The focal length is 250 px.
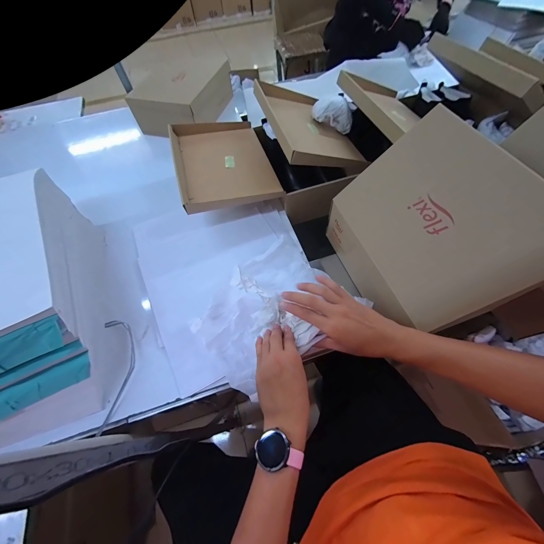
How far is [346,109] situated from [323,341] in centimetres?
65.4

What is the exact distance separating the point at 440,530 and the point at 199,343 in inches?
18.43

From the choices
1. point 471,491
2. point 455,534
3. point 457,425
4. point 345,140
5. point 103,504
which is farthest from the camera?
point 103,504

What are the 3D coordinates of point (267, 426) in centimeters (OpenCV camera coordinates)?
(-0.6, 22.3, 35.9)

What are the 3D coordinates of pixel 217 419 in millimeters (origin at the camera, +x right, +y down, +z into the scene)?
(-254, 688, 1158)

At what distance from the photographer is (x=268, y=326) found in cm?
51.9

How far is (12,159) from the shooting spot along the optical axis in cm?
97.6

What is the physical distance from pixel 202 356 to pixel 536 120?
81.5 centimetres

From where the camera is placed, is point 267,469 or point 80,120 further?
point 80,120

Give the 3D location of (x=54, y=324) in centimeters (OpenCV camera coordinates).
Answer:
(-35.0, 8.5, 39.8)

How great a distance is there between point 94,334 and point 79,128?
3.591 feet

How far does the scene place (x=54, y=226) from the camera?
54.4 centimetres

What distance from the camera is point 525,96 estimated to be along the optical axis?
59.7 centimetres

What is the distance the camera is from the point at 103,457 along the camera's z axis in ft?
1.028

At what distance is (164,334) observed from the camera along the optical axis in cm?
55.5

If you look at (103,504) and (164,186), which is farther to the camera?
(103,504)

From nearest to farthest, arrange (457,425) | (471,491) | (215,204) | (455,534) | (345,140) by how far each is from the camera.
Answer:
(455,534)
(471,491)
(215,204)
(345,140)
(457,425)

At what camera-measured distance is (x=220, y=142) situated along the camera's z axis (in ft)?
2.554

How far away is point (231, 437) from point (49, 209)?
3.656 ft

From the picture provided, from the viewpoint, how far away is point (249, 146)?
2.536 ft

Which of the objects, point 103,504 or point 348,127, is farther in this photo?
point 103,504

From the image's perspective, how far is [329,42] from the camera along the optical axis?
1401mm

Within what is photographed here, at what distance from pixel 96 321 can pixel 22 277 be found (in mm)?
357
